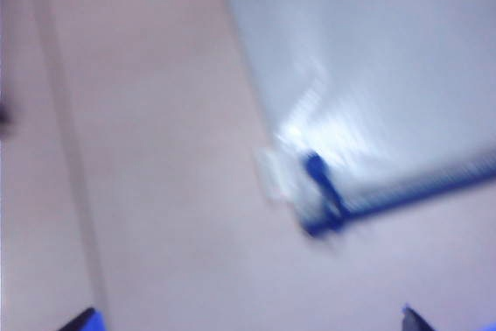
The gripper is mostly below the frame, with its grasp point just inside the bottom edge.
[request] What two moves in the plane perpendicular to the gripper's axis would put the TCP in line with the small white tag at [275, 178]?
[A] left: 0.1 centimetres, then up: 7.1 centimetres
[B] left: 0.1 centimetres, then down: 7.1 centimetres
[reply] [B] left: 0.1 centimetres, then down: 7.1 centimetres
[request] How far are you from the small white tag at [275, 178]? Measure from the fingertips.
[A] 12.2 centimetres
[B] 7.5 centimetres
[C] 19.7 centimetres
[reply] [C] 19.7 centimetres
